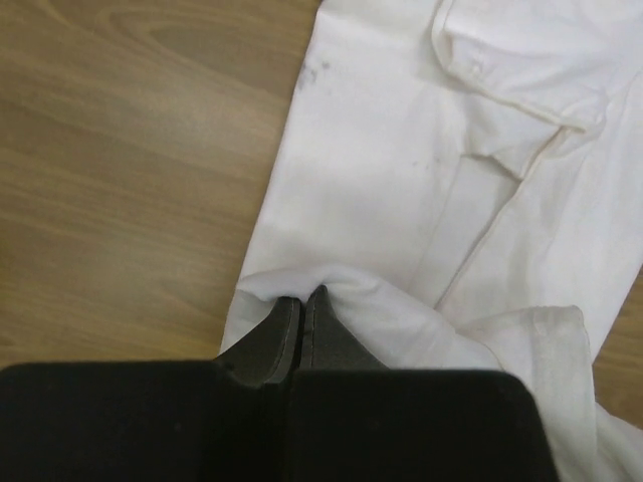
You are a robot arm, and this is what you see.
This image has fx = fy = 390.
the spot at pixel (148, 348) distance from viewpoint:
26 cm
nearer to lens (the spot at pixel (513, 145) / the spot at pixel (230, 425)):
the spot at pixel (230, 425)
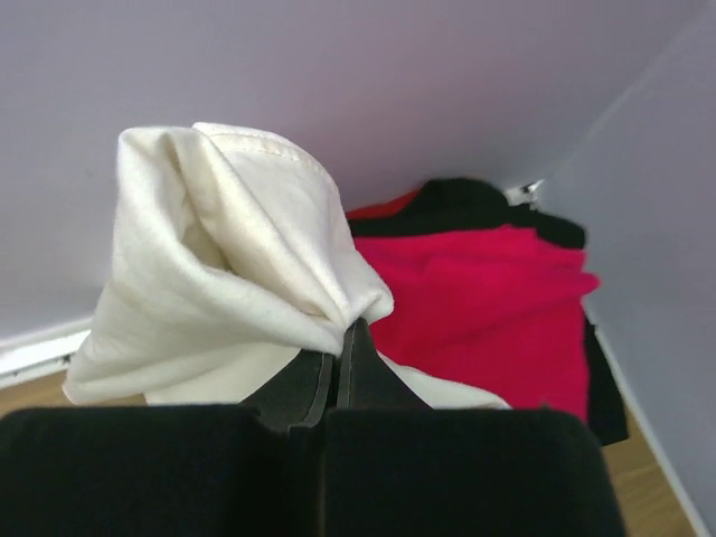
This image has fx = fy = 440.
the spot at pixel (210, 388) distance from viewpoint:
16 cm
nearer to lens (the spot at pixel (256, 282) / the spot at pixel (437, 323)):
the spot at pixel (256, 282)
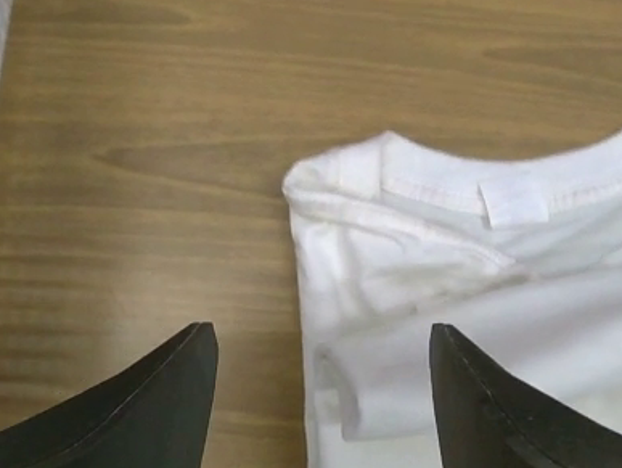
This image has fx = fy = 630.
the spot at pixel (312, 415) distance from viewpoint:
26 cm
